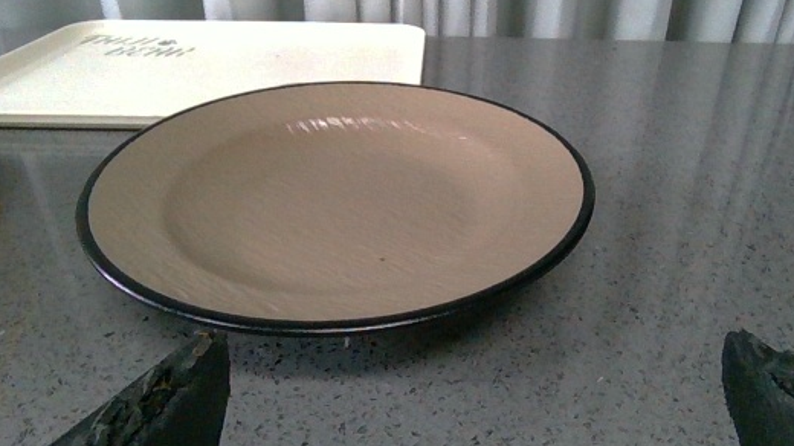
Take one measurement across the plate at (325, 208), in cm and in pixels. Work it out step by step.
True size ≈ 21.1 cm
Edge pixels: (78, 208), (591, 208)
Size in pixels = 591 − 78 = 513 px
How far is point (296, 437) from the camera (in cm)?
20.9
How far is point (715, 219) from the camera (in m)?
0.34
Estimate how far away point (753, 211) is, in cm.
34.9
